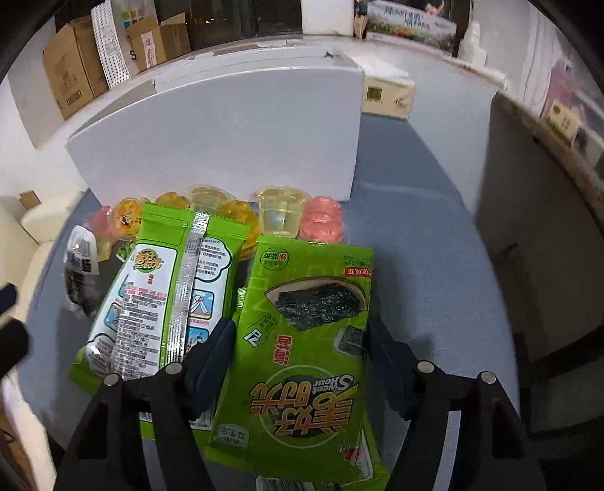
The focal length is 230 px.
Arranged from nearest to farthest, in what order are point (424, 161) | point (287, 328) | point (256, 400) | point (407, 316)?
point (256, 400) < point (287, 328) < point (407, 316) < point (424, 161)

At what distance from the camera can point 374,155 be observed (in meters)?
0.250

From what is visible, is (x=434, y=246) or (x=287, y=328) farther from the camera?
(x=434, y=246)

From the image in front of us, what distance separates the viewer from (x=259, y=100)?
124mm

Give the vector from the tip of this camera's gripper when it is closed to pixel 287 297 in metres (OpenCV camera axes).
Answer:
(-0.007, -0.017, -0.005)

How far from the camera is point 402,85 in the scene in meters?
0.258

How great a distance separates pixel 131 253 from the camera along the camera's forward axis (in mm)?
120

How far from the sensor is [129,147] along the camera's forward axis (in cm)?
14.2

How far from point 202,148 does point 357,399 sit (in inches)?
7.61

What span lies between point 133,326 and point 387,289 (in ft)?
0.552

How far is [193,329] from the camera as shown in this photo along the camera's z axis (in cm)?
11.7

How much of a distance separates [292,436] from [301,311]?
0.211 feet

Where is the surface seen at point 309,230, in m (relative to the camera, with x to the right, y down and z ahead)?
(0.008, -0.022, 0.166)

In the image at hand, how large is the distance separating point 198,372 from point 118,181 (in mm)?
213

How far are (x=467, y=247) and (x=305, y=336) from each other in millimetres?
176

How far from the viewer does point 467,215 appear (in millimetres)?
198

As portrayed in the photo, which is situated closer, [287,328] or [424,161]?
[287,328]

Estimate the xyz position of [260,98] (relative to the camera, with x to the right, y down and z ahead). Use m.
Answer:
(-0.024, -0.106, 0.123)

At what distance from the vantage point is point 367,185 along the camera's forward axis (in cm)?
21.8

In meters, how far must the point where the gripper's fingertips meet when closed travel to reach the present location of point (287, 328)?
0.016

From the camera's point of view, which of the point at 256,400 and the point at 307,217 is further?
the point at 307,217

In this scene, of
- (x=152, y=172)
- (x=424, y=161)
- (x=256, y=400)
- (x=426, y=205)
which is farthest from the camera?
(x=424, y=161)

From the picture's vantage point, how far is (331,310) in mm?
119

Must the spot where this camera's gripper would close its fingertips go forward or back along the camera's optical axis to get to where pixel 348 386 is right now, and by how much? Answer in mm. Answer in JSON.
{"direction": "back", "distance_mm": 33}

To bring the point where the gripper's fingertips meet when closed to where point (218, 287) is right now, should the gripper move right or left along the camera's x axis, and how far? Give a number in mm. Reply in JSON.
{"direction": "left", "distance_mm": 49}

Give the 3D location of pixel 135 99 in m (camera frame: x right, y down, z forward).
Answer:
(-0.235, -0.235, 0.211)

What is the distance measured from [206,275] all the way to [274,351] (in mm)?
62
